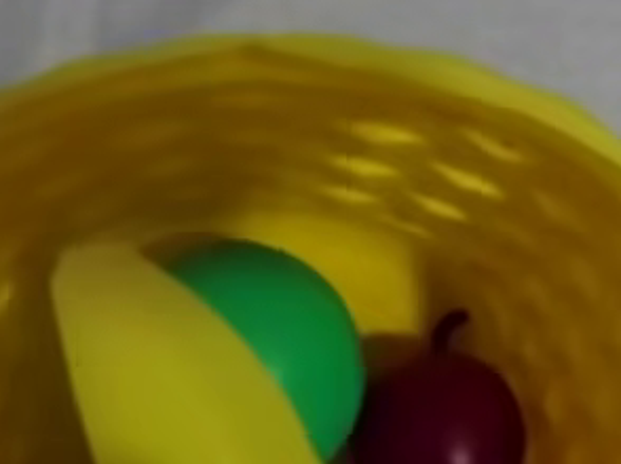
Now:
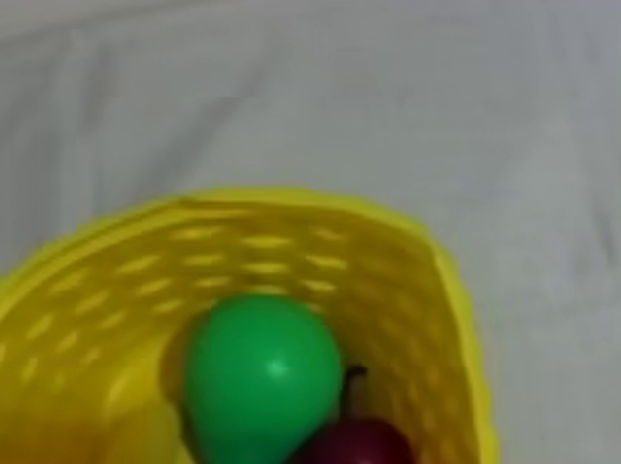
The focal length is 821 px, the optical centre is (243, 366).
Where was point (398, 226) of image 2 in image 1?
out of view
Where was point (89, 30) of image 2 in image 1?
out of view
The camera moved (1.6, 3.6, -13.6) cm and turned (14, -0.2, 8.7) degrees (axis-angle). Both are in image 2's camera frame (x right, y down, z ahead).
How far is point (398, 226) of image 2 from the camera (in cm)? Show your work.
Same point in image 1: out of view, so can't triangulate
Estimated depth ≈ 28.3 cm
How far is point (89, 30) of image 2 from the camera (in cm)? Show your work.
Same point in image 1: out of view, so can't triangulate
Estimated depth ≈ 44.3 cm
